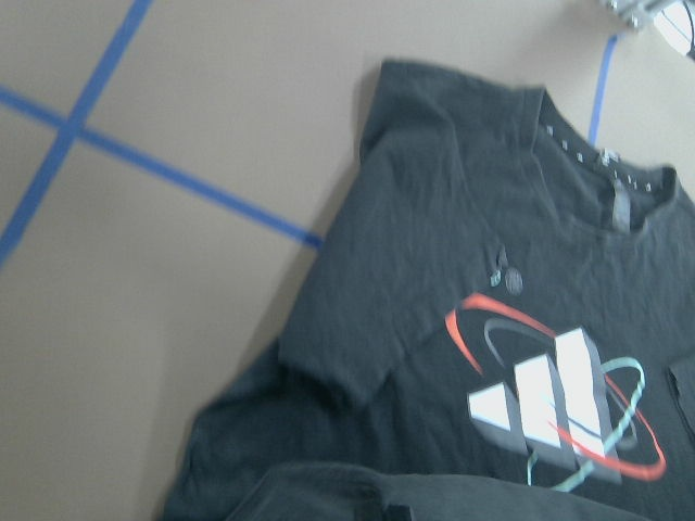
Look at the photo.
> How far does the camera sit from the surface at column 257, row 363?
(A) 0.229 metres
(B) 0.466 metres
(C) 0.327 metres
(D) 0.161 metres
C
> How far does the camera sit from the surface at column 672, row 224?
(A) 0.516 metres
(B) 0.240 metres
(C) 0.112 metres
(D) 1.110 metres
A
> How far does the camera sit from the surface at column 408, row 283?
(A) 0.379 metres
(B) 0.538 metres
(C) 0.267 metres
A
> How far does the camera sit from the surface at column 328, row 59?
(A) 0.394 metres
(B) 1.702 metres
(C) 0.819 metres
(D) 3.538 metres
A
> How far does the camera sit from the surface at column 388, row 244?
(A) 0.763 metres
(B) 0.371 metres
B
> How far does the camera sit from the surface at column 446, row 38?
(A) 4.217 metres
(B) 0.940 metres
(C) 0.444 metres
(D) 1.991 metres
C
